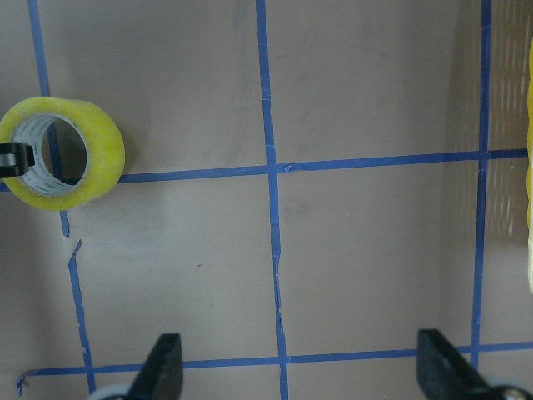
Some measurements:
Input: Project the fingertip-to-tape at (25, 124) vector onto the approach axis: how long is it, in m?
Output: Still 0.225 metres.
Input: If the end effector should aim straight at the tape at (25, 124), what in-plane move is needed, in m?
Output: Go 0.251 metres left and 0.110 metres up.
